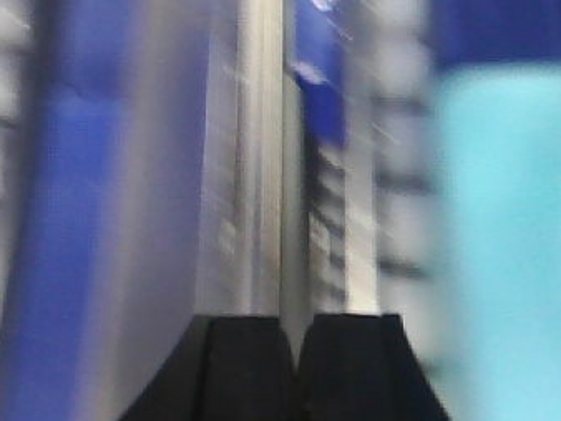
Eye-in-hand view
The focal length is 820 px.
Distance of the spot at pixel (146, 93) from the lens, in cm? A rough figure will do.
About 33 cm.
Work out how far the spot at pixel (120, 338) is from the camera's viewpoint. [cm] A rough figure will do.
Looks like 30 cm.
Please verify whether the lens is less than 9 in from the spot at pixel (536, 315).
no
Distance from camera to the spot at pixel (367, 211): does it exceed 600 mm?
no
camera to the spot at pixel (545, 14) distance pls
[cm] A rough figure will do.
I'd estimate 90 cm.
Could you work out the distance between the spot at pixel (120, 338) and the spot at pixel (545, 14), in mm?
Straight line: 744 mm.
